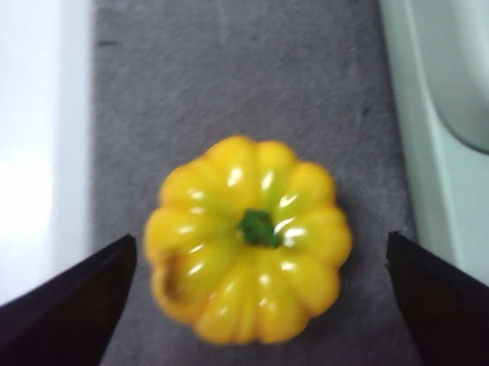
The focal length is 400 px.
Input: find the forward offset of the pumpkin near x=247, y=237 from the fingertips along the gripper's axis
Give it in millimeters. Leave out the unit.
Output: 18
Input: Is the pumpkin near x=247, y=237 left or right of the gripper, and by how much? Give it in millimeters. Leave out the unit. Positive means right.
Output: -6
